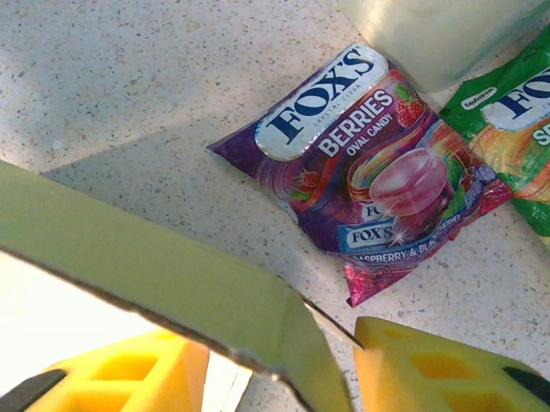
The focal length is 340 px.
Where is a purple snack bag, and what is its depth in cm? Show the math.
Position in the image: (375, 178)
Edge pixels: (291, 93), (434, 251)
Size in the image = √((434 − 291)² + (251 − 93)²) = 213 px
Real size ≈ 12.8 cm
Distance = focal length × real size / size in the image = 340 × 12.8 / 213 = 20.4 cm
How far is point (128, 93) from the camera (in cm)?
24.7
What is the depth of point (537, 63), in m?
0.228
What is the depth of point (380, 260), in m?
0.193
